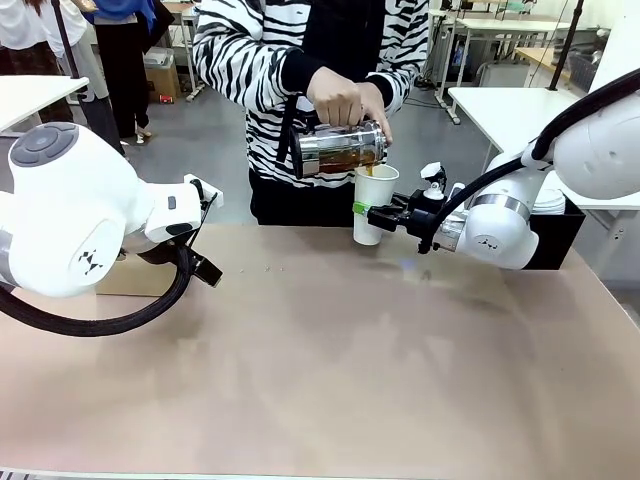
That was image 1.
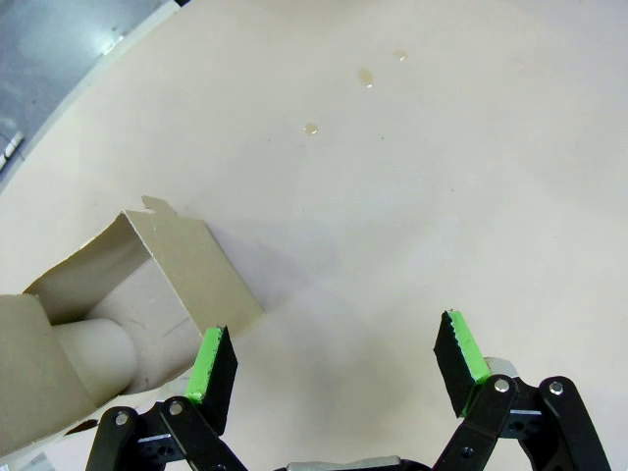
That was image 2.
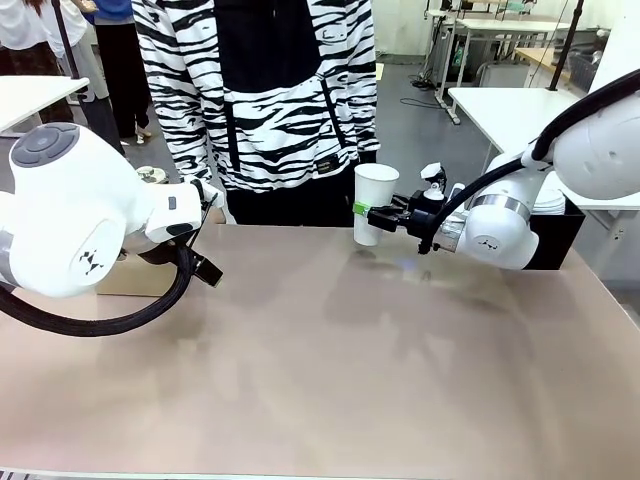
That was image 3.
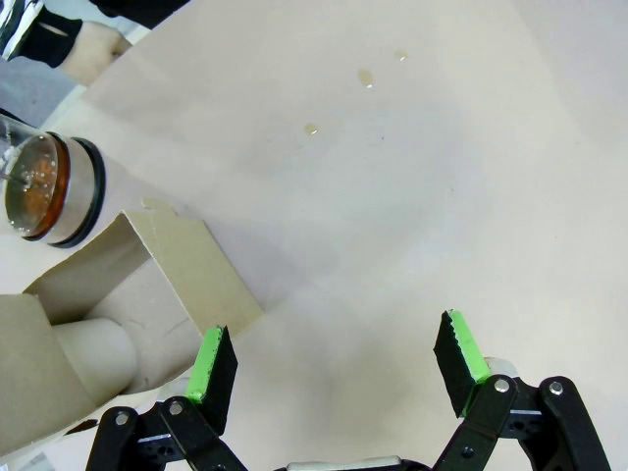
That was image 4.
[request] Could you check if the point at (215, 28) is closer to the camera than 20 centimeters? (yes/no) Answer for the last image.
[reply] No
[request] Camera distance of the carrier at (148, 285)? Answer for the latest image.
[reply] 25.7 centimeters
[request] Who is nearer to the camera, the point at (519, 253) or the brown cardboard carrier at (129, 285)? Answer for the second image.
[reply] The point at (519, 253)
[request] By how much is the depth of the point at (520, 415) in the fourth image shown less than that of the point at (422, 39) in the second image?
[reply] 15.7 centimeters
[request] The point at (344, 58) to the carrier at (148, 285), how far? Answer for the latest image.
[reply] 23.0 centimeters
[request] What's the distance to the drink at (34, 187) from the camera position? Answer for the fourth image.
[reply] 19.4 centimeters
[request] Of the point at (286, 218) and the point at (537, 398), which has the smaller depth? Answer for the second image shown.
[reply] The point at (537, 398)
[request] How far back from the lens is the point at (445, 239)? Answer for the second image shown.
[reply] 22.8 centimeters
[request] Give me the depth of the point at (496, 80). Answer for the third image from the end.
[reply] 22.7 centimeters
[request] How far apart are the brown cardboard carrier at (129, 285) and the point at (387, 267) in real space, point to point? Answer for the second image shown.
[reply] 20.0 centimeters
